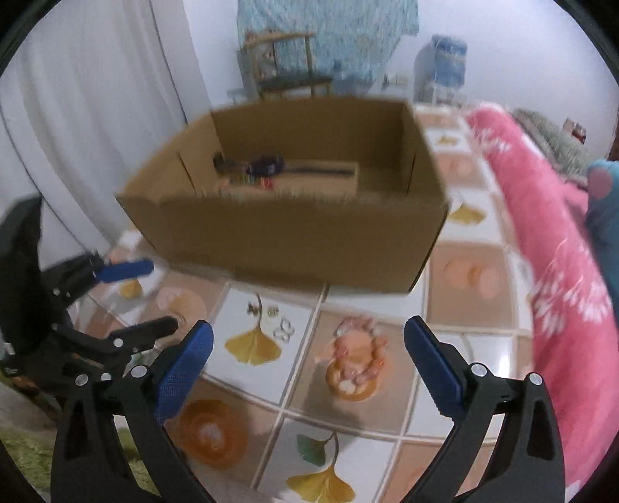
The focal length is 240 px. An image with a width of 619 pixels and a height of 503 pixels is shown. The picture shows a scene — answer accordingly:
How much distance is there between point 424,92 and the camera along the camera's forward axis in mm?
1256

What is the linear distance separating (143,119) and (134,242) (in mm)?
1284

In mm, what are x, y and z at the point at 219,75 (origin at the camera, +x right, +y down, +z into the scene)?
(-620, -1285, 1245)

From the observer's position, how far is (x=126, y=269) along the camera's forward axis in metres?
0.174

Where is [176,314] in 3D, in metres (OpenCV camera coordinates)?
(-0.136, 0.061, 0.218)

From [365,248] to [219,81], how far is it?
1.784 metres

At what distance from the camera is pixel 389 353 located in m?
0.174

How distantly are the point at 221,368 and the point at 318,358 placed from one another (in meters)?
0.085

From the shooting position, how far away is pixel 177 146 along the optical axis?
0.860 feet

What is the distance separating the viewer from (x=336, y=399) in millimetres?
158

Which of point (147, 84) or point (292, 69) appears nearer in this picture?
point (147, 84)

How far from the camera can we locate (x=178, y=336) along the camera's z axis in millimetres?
203

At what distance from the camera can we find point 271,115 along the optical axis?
29.7 cm

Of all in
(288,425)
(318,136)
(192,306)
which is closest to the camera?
(288,425)

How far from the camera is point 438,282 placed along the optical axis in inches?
7.92

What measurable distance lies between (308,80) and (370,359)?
1315 mm

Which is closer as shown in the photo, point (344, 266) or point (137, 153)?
point (344, 266)
